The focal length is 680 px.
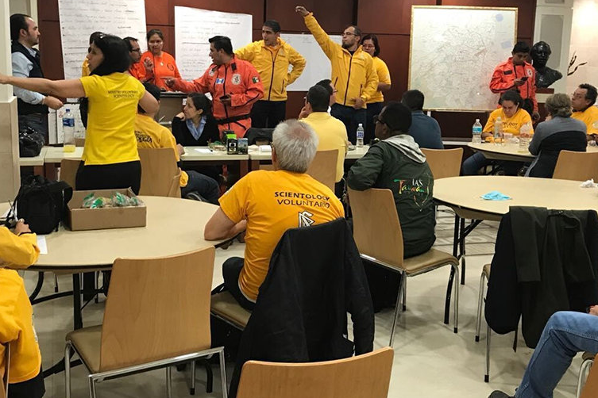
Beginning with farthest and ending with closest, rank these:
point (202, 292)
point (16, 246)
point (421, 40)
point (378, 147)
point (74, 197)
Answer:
point (421, 40) > point (378, 147) > point (74, 197) > point (202, 292) > point (16, 246)

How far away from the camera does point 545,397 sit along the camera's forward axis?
2.65m

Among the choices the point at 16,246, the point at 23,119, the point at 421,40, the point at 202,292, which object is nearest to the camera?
the point at 16,246

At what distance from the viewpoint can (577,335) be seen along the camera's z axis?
255 centimetres

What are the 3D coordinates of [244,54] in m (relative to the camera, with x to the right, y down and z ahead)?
(-0.62, -1.64, 7.74)

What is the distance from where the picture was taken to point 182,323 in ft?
7.80

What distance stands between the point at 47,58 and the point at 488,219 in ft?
20.4

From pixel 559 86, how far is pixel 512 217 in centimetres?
719

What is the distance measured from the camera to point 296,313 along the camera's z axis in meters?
2.33

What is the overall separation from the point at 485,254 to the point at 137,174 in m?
2.92

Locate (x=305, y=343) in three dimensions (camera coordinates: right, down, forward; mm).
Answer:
(22, 506, 2388)

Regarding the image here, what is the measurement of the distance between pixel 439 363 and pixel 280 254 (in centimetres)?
153

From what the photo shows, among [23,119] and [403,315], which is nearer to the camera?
[403,315]

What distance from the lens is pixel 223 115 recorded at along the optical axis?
263 inches

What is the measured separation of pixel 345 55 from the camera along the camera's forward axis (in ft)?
25.6

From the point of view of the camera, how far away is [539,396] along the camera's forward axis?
266 centimetres

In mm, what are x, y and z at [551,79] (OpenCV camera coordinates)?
(3332, -1577, 9015)

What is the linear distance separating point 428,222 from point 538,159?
2.16 m

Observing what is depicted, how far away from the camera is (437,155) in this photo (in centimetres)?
511

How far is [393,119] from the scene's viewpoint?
147 inches

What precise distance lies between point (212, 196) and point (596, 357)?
3.89m

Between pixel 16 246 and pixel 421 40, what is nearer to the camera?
pixel 16 246

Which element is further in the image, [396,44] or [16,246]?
[396,44]
